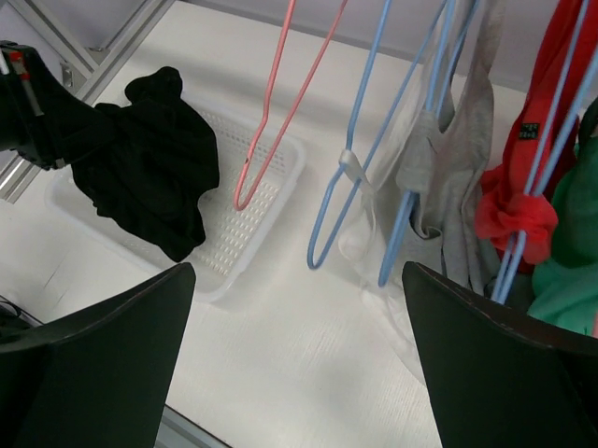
**Question:** Assuming x increases rightward, does the cloth located at 507,210 have a smaller x-coordinate than the image's centre pixel?
**Answer:** no

**Question:** Panning which way, right or left, would carry the black garment located at 146,177 out of view before it ever reaches the centre?
**Answer:** right

